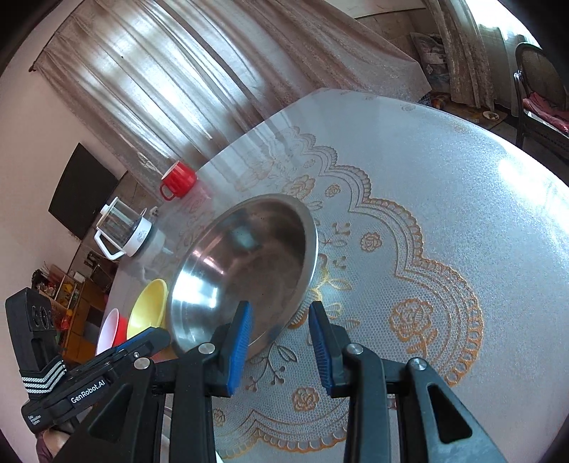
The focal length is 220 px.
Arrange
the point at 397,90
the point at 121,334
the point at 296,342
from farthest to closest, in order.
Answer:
1. the point at 397,90
2. the point at 121,334
3. the point at 296,342

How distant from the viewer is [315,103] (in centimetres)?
48.2

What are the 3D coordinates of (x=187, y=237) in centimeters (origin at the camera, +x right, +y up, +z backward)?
(-18.1, 2.3, -40.7)

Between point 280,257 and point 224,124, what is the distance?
1639 millimetres

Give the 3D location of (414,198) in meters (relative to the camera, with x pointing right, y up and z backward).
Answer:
(0.132, 0.049, -0.182)

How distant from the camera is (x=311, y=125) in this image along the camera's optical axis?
0.40 meters

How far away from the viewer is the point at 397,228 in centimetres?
17.7

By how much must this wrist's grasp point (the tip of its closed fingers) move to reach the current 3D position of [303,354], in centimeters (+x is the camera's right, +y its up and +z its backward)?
(1.8, -4.8, -3.1)

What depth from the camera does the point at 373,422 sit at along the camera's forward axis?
0.04 meters

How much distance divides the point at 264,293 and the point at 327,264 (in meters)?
0.07

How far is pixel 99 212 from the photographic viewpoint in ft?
5.44

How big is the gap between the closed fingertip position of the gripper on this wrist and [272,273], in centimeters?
9.1

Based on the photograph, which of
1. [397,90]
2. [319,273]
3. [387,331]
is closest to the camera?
[387,331]

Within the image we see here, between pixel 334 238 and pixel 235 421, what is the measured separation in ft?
0.66

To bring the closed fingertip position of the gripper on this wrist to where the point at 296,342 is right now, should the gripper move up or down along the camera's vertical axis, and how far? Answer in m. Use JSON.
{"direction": "down", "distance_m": 0.041}

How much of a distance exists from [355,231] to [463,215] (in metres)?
0.11

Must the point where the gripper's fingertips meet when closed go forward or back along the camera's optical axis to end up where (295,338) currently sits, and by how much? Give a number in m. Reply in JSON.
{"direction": "forward", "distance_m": 0.043}

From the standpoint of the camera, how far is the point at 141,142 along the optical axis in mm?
1366

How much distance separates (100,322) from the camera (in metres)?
2.21

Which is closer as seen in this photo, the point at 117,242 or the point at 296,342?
the point at 296,342

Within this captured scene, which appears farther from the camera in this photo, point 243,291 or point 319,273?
point 243,291

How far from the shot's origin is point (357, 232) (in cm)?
20.0

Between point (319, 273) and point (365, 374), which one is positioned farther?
point (319, 273)

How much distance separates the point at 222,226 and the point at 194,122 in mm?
1607

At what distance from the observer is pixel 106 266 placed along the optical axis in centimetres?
198.2

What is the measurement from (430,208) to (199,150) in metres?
1.76

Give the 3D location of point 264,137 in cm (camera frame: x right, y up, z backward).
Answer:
(-3.9, 28.0, -50.4)
